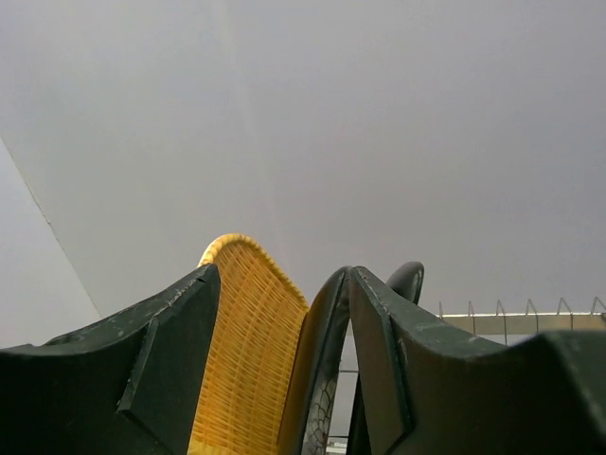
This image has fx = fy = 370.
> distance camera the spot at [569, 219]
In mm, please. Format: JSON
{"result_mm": 431}
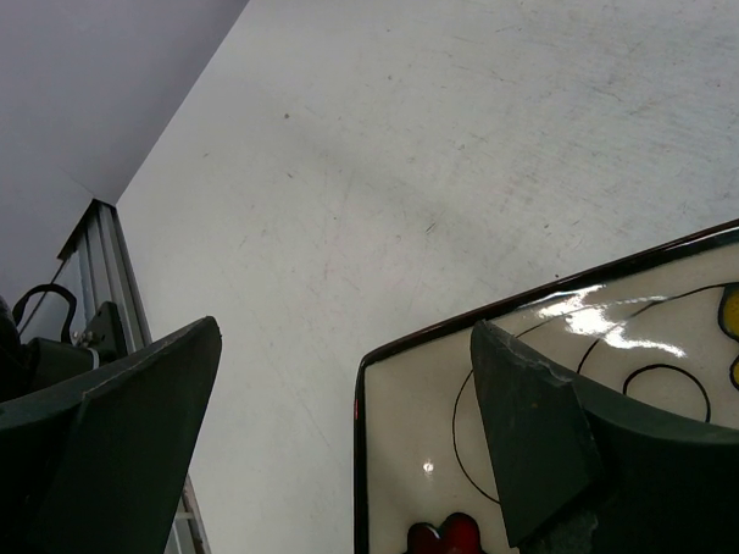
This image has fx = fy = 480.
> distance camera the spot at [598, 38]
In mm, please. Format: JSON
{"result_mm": 213}
